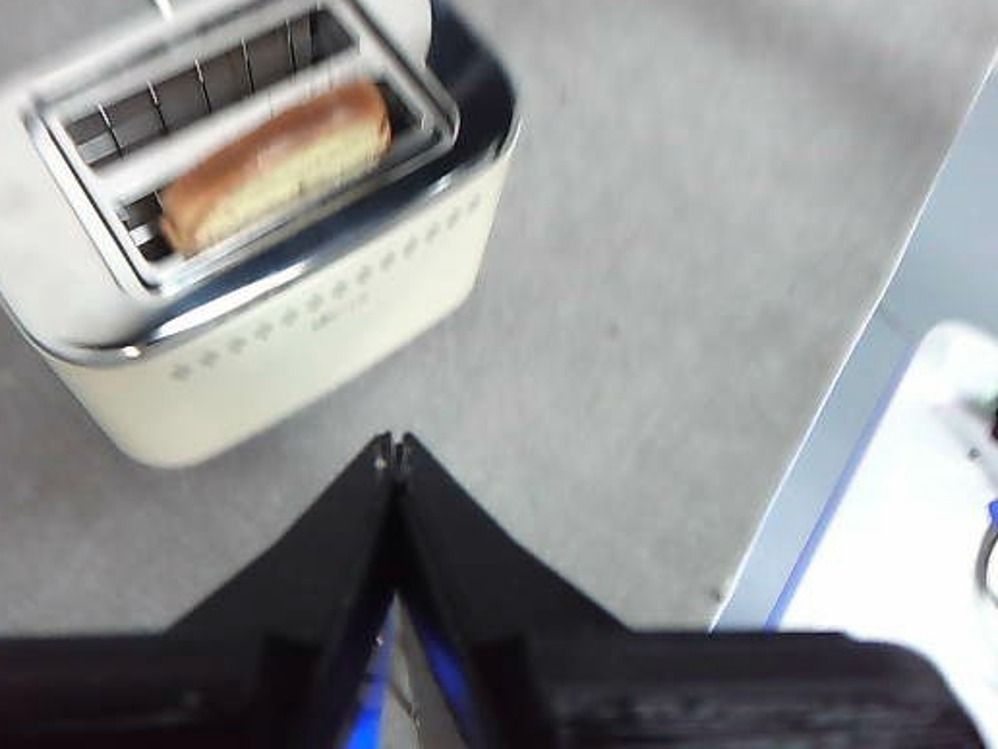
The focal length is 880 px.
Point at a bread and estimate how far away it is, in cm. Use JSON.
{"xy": [325, 140], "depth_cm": 36.4}
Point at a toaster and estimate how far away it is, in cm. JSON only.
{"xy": [182, 351], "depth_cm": 37.1}
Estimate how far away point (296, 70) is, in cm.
47.4
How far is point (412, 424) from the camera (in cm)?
53.0
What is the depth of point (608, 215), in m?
0.604
